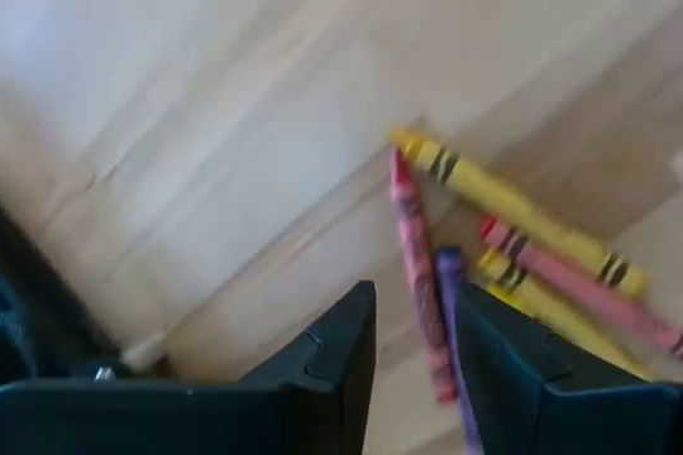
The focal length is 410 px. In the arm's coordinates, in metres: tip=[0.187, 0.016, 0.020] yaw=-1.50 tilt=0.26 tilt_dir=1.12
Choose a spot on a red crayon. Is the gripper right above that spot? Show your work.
Red crayon: at (411, 223)
Spot straight below the gripper: (433, 267)
Error right in the image ~ -0.008 m
Error up in the image ~ 0.016 m
Image right, in the arm's axes = (cos(yaw), sin(yaw)) = (cos(-1.50), sin(-1.50)) = (0.071, -0.997)
Image up, in the arm's axes = (-sin(yaw), cos(yaw)) = (0.997, 0.071)
Move = error right * image right + error up * image up = -0.008 * (0.071, -0.997) + 0.016 * (0.997, 0.071) = (0.015, 0.009) m
New position = tip + move = (0.187, 0.016) + (0.015, 0.009) = (0.202, 0.025) m
Length of the move = sqrt(0.015**2 + 0.009**2) = 0.017 m
Lined up (within 0.02 m)? 0.017 < 0.02, so yes
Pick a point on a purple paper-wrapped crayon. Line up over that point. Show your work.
Purple paper-wrapped crayon: at (448, 254)
Spot straight below the gripper: (433, 267)
Error right in the image ~ 0.004 m
Error up in the image ~ 0.005 m
Image right, in the arm's axes = (cos(yaw), sin(yaw)) = (cos(-1.50), sin(-1.50)) = (0.071, -0.997)
Image up, in the arm's axes = (-sin(yaw), cos(yaw)) = (0.997, 0.071)
Move = error right * image right + error up * image up = 0.004 * (0.071, -0.997) + 0.005 * (0.997, 0.071) = (0.005, -0.004) m
New position = tip + move = (0.187, 0.016) + (0.005, -0.004) = (0.192, 0.012) m
Length of the move = sqrt(0.005**2 + (-0.004)**2) = 0.006 m
Lined up to begin with (within 0.02 m)? 0.006 < 0.02, so yes
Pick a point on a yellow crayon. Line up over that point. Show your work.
Yellow crayon: at (457, 172)
Spot straight below the gripper: (433, 267)
Error right in the image ~ 0.006 m
Error up in the image ~ 0.032 m
Image right, in the arm's axes = (cos(yaw), sin(yaw)) = (cos(-1.50), sin(-1.50)) = (0.071, -0.997)
Image up, in the arm's axes = (-sin(yaw), cos(yaw)) = (0.997, 0.071)
Move = error right * image right + error up * image up = 0.006 * (0.071, -0.997) + 0.032 * (0.997, 0.071) = (0.032, -0.004) m
New position = tip + move = (0.187, 0.016) + (0.032, -0.004) = (0.219, 0.012) m
Length of the move = sqrt(0.032**2 + (-0.004)**2) = 0.032 m
Lined up to begin with (within 0.02 m)? 0.032 >= 0.02, so no
